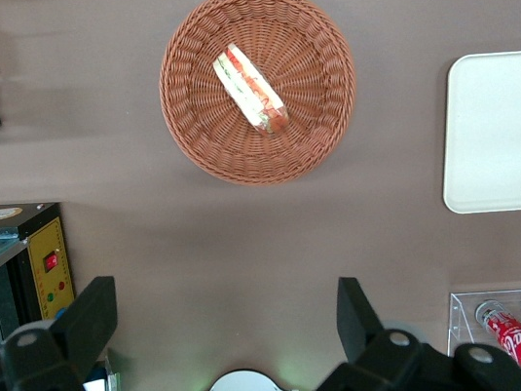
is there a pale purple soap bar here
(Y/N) N
At which pixel can you see the sandwich, and how far away, in cm? 250,89, 52.1 cm
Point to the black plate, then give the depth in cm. I don't see a black plate.
